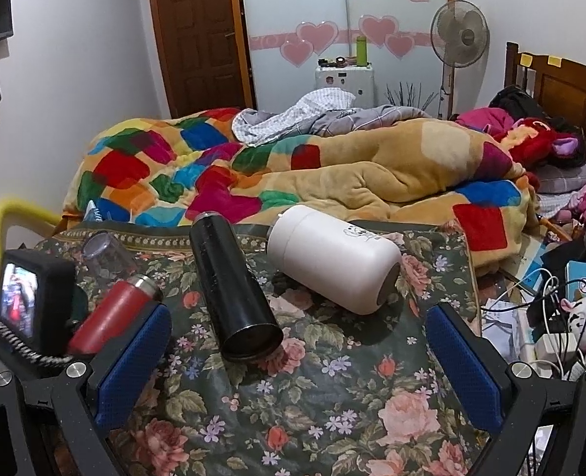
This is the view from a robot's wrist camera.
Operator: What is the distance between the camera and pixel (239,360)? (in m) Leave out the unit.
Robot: 0.29
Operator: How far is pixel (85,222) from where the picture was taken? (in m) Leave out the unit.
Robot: 0.63
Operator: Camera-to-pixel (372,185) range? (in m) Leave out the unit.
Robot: 0.63
